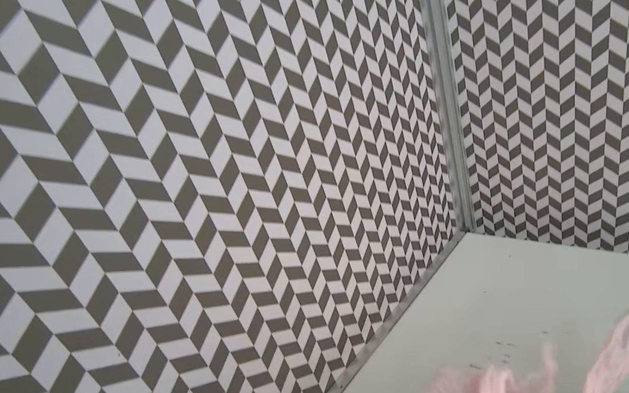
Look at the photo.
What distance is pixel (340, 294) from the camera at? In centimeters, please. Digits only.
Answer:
57.1
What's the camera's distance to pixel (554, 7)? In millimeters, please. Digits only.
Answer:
548
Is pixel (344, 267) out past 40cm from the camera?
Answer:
Yes
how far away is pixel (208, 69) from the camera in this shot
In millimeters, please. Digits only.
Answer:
434
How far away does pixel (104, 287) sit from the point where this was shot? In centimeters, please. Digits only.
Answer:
38.4
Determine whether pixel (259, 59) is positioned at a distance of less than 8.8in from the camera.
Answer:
No
